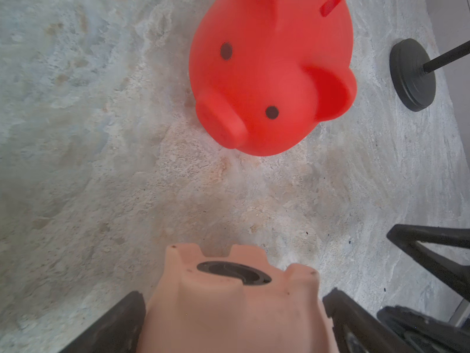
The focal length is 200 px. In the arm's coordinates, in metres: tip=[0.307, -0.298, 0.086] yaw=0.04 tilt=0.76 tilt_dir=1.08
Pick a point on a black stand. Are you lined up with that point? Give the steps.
Black stand: pixel (411, 69)
Spot straight below the gripper: (199, 266)
Error right in the picture ≈ 0.347 m
Error up in the picture ≈ 0.267 m
Picture right, in the arm's axes = (cos(yaw), sin(yaw)) = (cos(0.04), sin(0.04)) = (0.999, 0.040)
Picture up, in the arm's axes = (-sin(yaw), cos(yaw)) = (-0.040, 0.999)
Move = error right * picture right + error up * picture up = 0.347 * (0.999, 0.040) + 0.267 * (-0.040, 0.999) = (0.336, 0.281) m
Goal = tip + move = (0.307, -0.298) + (0.336, 0.281) = (0.643, -0.017) m
Distance to move = sqrt(0.336^2 + 0.281^2) = 0.438 m
Lined up (within 0.02 m)? 0.438 >= 0.02, so no
